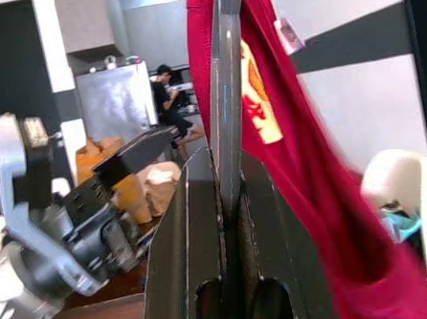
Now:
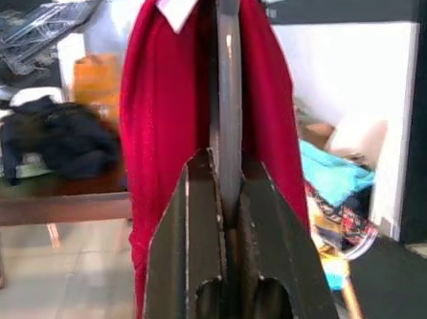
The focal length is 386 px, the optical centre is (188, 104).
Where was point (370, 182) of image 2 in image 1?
[414, 229]
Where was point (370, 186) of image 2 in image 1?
[418, 233]
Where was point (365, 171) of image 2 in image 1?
[404, 218]
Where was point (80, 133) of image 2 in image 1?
hidden
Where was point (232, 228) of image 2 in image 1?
on the gripper
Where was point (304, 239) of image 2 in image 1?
on the gripper
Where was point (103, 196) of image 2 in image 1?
[127, 298]
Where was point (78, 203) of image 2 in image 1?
[100, 312]
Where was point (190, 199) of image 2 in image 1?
on the gripper
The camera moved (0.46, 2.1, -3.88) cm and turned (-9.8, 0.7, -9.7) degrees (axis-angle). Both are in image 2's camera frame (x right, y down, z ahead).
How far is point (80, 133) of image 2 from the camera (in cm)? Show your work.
Match in image 1: hidden, so can't triangulate
Depth: about 90.6 cm
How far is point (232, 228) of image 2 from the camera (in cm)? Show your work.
Match in image 1: it moves with the camera, so can't triangulate
Depth: about 7.9 cm
